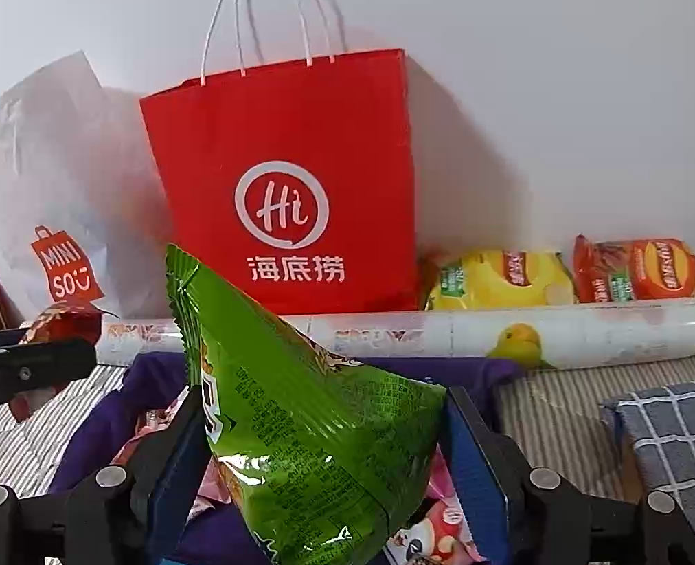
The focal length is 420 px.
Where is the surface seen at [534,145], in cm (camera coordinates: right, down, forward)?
(20.1, -14.6, 40.5)

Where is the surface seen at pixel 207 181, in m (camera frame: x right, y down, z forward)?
(-0.123, -0.089, 0.352)

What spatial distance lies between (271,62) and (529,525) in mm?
432

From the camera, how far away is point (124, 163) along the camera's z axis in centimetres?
38.0

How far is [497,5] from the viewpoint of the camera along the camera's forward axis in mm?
326

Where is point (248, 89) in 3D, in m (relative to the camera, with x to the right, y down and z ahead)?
(-0.076, -0.152, 0.302)

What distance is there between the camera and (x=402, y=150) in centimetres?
32.1

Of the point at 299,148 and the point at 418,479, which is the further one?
the point at 299,148

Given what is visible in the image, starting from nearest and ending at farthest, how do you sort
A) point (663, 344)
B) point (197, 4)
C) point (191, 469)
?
point (191, 469)
point (663, 344)
point (197, 4)

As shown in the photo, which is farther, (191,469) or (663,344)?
(663,344)

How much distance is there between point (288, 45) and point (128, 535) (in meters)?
0.424

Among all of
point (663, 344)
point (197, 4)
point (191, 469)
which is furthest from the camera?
point (197, 4)

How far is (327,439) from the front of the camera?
83mm

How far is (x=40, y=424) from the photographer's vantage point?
35.4 cm

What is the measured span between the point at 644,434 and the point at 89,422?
0.448 m

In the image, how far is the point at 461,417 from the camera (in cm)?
9.9

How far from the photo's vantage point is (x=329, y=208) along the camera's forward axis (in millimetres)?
352

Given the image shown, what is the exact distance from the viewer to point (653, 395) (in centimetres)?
27.4

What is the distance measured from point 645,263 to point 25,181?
2.180ft

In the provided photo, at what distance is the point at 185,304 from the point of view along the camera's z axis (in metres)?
0.091

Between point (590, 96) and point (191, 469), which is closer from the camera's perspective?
point (191, 469)

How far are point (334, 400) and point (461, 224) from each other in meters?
0.414

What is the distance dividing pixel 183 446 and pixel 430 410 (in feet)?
0.200
